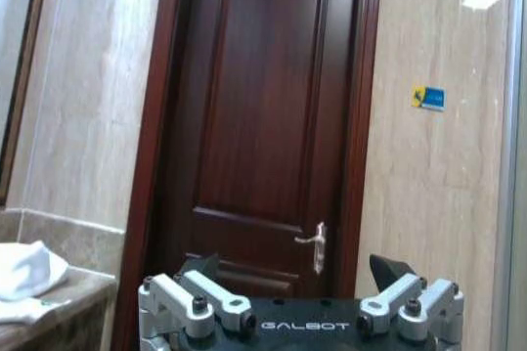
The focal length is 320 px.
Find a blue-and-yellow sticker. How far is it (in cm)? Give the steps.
Pixel: (425, 97)
Endpoints: (413, 95), (444, 100)
Size in the image = sqrt((444 - 413)**2 + (100 - 95)**2) = 31 px
True size ~ 11.7 cm
Depth = focal length * true size / size in the image = 320 * 11.7 / 31 = 120.8 cm
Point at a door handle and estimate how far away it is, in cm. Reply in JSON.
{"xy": [319, 241], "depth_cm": 121.7}
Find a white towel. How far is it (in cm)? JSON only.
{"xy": [4, 275], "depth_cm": 77.7}
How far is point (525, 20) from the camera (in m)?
1.174
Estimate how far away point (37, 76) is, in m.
1.163
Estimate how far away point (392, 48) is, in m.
1.204
